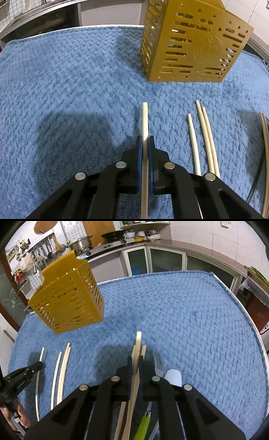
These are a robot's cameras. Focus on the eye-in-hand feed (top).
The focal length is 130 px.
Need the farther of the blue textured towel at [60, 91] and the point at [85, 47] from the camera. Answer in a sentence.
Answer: Of the blue textured towel at [60, 91] and the point at [85, 47], the one sitting further away is the point at [85, 47].
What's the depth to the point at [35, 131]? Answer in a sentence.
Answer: In this image, the depth of the point at [35, 131] is roughly 132 millimeters.
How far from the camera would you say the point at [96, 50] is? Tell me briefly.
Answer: The point at [96, 50] sits 220 millimeters from the camera.
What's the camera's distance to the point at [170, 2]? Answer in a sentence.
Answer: Looking through the camera, the point at [170, 2] is about 89 millimeters away.
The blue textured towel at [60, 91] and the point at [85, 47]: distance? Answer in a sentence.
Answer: The 3D distance between the blue textured towel at [60, 91] and the point at [85, 47] comes to 112 millimeters.
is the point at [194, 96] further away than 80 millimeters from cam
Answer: Yes
